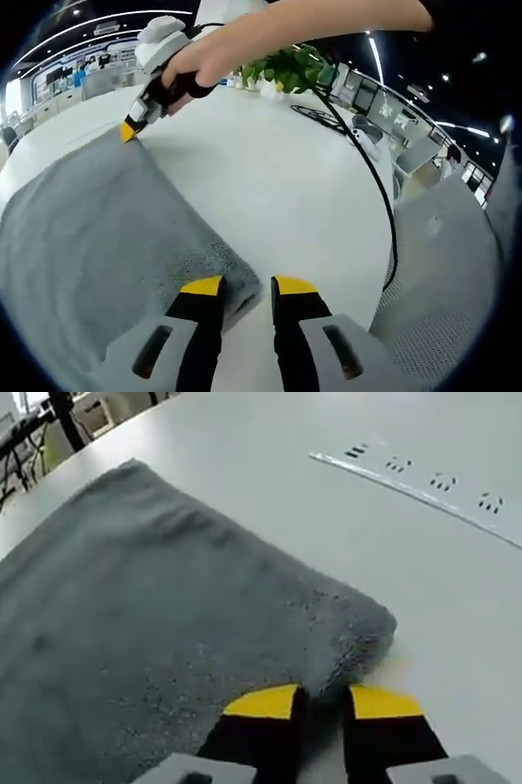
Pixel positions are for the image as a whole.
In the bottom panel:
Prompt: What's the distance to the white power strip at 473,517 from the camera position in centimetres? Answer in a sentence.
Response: It's 16.9 centimeters away.

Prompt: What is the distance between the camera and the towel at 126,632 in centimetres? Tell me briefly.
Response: Roughly 16.8 centimeters.

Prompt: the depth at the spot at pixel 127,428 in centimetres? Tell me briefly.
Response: 46.7 centimeters or so.

